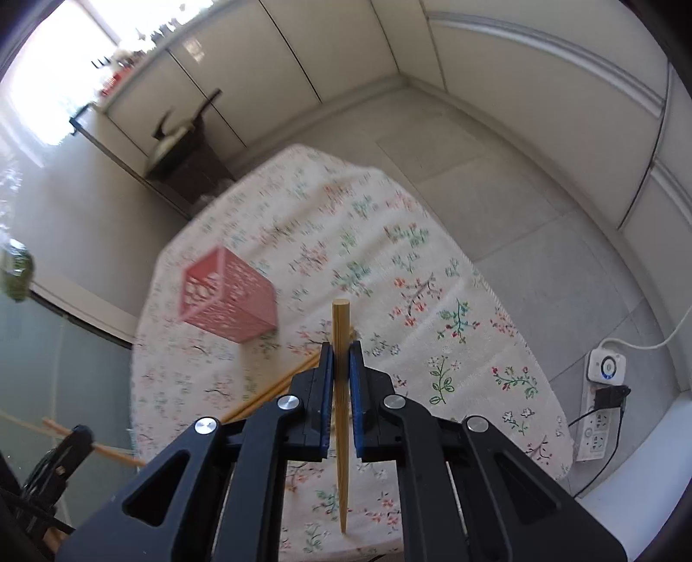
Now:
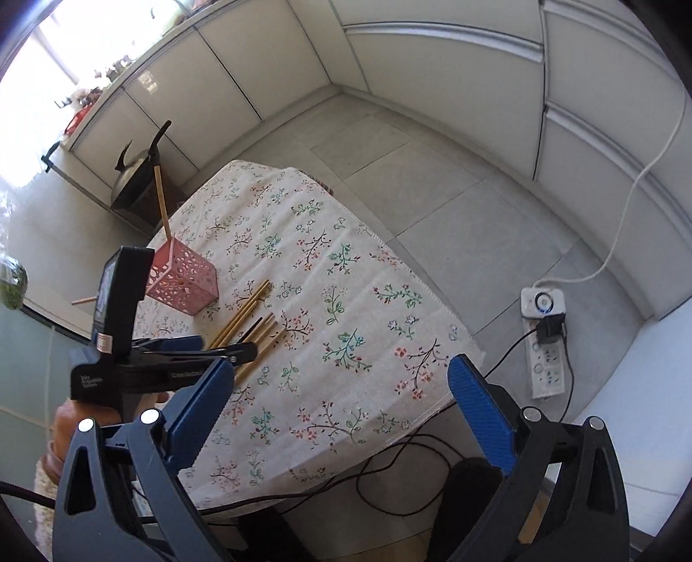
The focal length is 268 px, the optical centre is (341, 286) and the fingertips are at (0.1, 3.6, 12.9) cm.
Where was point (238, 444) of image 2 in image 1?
[294, 512]
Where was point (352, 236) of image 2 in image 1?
[468, 290]
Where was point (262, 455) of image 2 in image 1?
[325, 529]
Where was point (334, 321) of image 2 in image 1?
[440, 401]
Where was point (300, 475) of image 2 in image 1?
[368, 553]
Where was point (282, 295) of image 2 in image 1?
[372, 352]
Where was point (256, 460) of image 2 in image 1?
[316, 531]
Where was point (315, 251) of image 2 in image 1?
[419, 301]
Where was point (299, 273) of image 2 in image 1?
[397, 327]
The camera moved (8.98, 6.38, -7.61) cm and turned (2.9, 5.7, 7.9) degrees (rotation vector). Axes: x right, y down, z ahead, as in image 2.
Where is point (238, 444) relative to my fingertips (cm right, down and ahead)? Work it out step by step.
Match in image 1: (294, 512)
Lens distortion: too large to triangulate
Estimated depth ≈ 26.3 cm
Right of the camera ≈ -12.5 cm
Down from the camera ≈ 19.0 cm
From the fingertips = (right, down, depth) - fingertips = (-12.5, 19.0, 26.3) - (0.1, 3.6, 12.9) = (-12.6, 15.4, 13.4) cm
Between the fingers? no
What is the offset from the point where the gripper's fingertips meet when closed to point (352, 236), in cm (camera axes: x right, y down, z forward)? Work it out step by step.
Match in image 1: (468, 290)
Lens distortion: too large to triangulate
Estimated depth ≈ 33.3 cm
Right of the camera = (x - centre x) * depth / focal length = (352 - 341) * 33.3 / 268 = 1.4 cm
Down from the camera = (y - centre y) * depth / focal length = (236 - 286) * 33.3 / 268 = -6.2 cm
From the fingertips = (right, down, depth) - fingertips = (1.4, -6.2, 33.3) - (0.1, 3.6, 12.9) = (1.3, -9.8, 20.4) cm
Between the fingers? no
